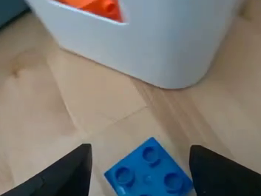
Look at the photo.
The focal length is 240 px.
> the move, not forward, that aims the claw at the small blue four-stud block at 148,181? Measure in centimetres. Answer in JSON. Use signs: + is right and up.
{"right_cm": 0.4, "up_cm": -1.5}
